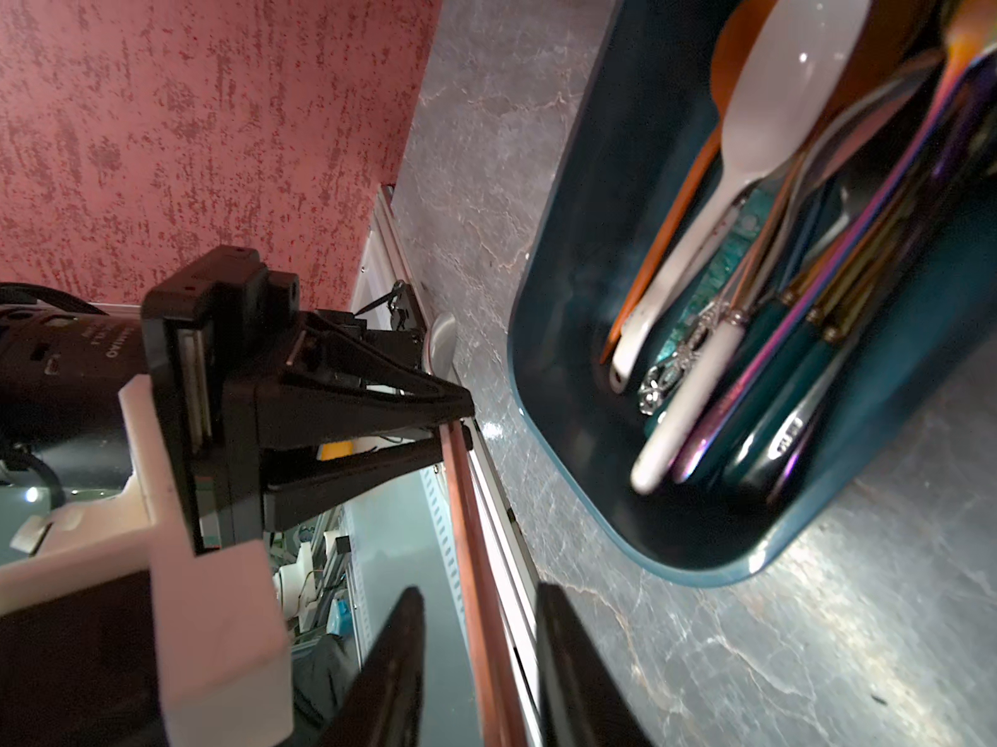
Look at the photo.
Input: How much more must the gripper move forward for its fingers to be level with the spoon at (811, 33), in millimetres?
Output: That'd be 124 millimetres.
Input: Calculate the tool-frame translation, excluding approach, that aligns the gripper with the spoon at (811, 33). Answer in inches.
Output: It's 4.6 inches right and 4.8 inches up in the gripper's frame.
